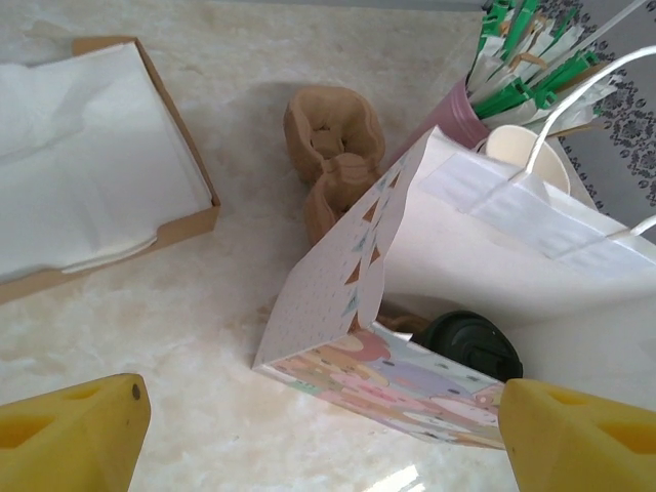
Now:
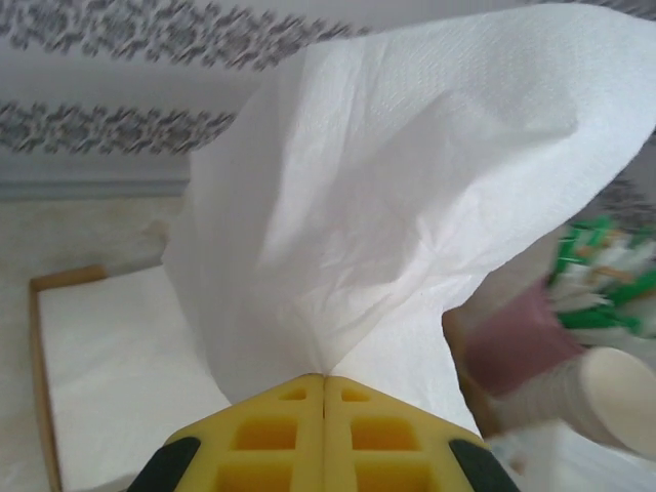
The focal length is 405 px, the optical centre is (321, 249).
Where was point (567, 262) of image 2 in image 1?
[487, 39]
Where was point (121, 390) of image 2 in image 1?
[15, 183]
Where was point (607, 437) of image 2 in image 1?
hidden
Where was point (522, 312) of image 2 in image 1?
[443, 111]
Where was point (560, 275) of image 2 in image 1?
[479, 56]
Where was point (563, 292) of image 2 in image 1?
[479, 78]
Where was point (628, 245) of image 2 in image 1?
[551, 31]
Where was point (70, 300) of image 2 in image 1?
out of view
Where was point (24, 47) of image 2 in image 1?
out of view
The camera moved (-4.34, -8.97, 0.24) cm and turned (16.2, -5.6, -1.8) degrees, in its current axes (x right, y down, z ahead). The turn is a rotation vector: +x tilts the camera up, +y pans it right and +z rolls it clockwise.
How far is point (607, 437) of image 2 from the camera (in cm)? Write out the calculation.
Match in image 1: hidden, so can't triangulate
Estimated depth ≈ 30.6 cm
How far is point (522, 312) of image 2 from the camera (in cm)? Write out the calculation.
Match in image 1: (443, 111)
Lens distortion: small
With the camera's turn undone = (443, 111) rotated by (-16.2, 5.6, 1.8) degrees = (483, 232)
Shift in y = 232 − 312 = -80 px
Pixels from centre = 232 − 249 = -17 px
Depth = (focal length × move down − pixels from centre × move ahead) / shift = (405 × (-8.97) − (-17) × 0.24) / (-80) = (-3632.85 − (-4.08)) / (-80) = -3628.77 / (-80) = 45.4 cm
